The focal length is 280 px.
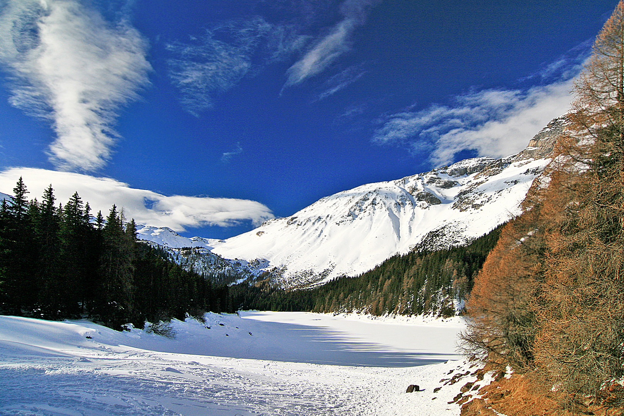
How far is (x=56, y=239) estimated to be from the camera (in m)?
27.8

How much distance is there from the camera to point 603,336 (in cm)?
666

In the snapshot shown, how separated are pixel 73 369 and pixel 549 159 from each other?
17.9m

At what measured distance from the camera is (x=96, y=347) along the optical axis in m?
17.2

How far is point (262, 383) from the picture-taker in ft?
44.5

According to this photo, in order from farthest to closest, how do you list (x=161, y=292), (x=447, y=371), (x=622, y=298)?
1. (x=161, y=292)
2. (x=447, y=371)
3. (x=622, y=298)

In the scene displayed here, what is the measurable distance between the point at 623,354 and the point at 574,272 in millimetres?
2040

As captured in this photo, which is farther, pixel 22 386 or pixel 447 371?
pixel 447 371

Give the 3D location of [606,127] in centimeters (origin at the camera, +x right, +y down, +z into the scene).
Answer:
(803, -220, 756)

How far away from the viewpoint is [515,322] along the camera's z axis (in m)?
12.2

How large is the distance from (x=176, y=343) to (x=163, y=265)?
34608 millimetres

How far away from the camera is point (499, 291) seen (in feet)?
42.7

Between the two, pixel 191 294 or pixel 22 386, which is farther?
pixel 191 294

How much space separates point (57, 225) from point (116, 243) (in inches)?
254

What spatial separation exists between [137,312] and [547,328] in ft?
114

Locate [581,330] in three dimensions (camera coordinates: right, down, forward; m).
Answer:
(6.81, 3.10, 7.02)

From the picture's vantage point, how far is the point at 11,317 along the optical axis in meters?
17.8

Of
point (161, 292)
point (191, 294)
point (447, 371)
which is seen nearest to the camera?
point (447, 371)

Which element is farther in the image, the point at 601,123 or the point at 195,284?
the point at 195,284

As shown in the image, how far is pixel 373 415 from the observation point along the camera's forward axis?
11398 mm

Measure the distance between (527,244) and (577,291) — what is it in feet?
17.5

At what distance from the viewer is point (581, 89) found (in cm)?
799

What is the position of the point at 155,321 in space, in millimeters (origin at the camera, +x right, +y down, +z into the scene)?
(-17812, 12936, 31625)
